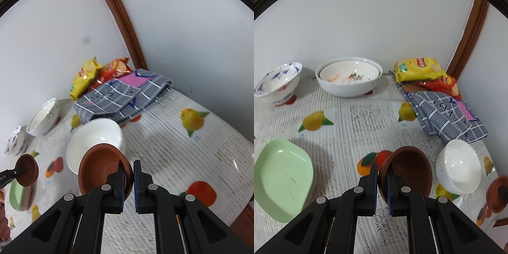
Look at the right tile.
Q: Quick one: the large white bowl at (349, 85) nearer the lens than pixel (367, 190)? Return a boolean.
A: False
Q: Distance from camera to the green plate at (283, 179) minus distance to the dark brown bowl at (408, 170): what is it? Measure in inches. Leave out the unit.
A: 1.1
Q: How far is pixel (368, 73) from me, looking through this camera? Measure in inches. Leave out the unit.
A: 14.5
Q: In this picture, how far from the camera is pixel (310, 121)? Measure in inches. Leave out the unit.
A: 9.7
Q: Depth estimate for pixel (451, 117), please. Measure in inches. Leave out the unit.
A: 12.6
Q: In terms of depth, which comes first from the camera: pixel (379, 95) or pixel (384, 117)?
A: pixel (384, 117)
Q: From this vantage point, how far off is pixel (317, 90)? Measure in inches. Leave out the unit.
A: 12.9
